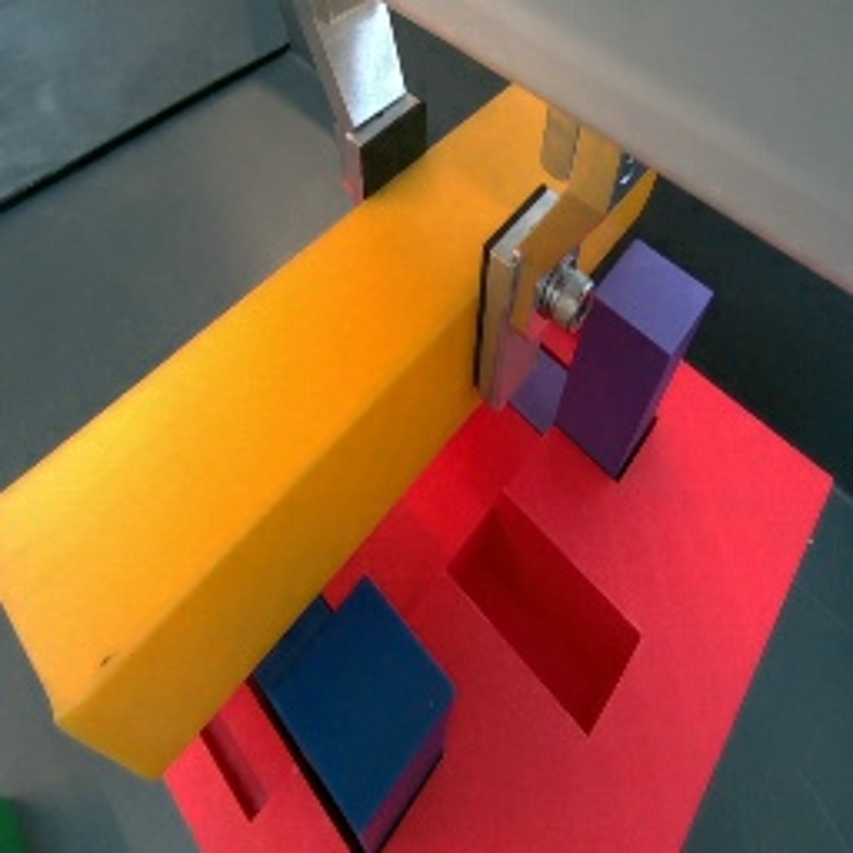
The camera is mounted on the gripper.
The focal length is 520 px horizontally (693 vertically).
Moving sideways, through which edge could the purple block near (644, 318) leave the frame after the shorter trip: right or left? right
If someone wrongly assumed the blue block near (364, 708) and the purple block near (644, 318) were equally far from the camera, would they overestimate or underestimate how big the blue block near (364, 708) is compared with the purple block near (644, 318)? overestimate
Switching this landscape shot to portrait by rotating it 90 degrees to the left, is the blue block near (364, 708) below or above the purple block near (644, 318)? below
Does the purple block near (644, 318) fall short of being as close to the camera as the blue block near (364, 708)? yes
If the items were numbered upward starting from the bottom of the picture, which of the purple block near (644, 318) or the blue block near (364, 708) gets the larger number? the purple block
